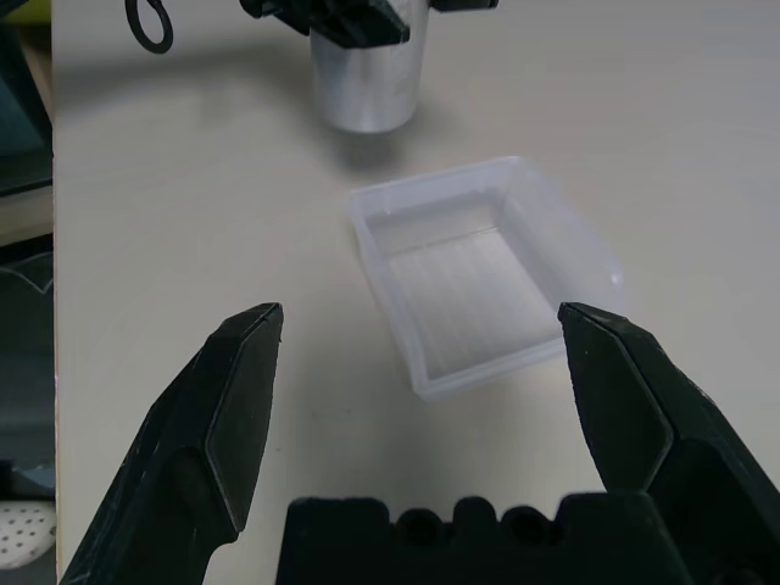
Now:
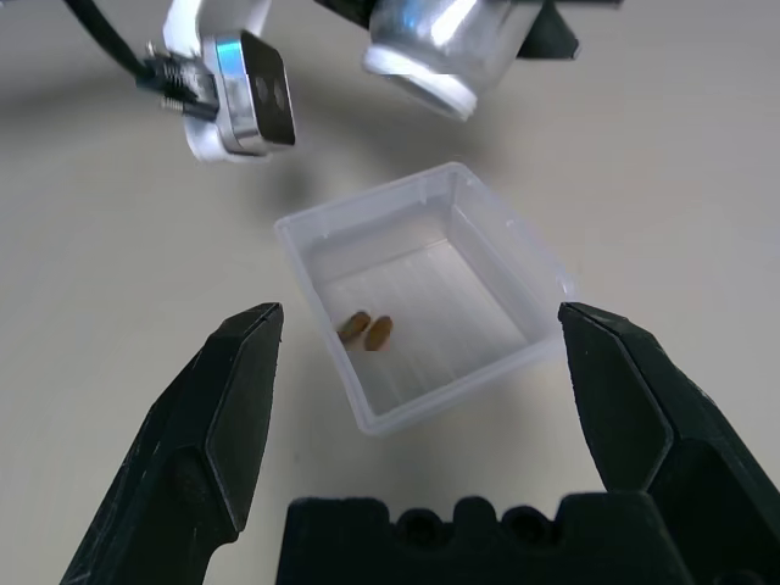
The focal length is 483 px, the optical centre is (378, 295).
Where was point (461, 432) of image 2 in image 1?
[499, 404]
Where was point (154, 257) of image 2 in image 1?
[220, 218]
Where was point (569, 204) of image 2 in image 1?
[615, 206]
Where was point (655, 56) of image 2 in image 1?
[711, 70]
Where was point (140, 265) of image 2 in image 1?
[207, 224]
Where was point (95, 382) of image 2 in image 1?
[167, 325]
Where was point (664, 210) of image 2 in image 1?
[706, 221]
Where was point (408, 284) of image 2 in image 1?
[458, 266]
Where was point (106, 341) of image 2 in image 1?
[176, 290]
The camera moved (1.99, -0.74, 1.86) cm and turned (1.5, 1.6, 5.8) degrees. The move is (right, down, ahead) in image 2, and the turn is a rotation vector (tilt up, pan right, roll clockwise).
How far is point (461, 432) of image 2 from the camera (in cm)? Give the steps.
Same point in image 1: (499, 404)
Lens distortion: small
Without the rotation = (499, 404) rotated by (-1.5, -1.6, -5.8) degrees = (496, 404)
Disparity in x = 496 - 461 = 35 px
Pixels from centre = 496 - 378 = 118 px
Depth = (focal length · move right - pixels from centre · move ahead) / disparity = (483 · 1.99 - 118 · 1.86) / 35 = (961.17 - 219.48) / 35 = 741.69 / 35 = 21.2 cm
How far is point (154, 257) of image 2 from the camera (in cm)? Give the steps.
Same point in image 1: (220, 218)
Lens distortion: small
Without the rotation = (220, 218) rotated by (-1.5, -1.6, -5.8) degrees = (199, 247)
Disparity in x = 199 - 154 = 45 px
Pixels from centre = 199 - 378 = -179 px
Depth = (focal length · move right - pixels from centre · move ahead) / disparity = (483 · 1.99 - (-179) · 1.86) / 45 = (961.17 - (-332.94)) / 45 = 1294.11 / 45 = 28.8 cm
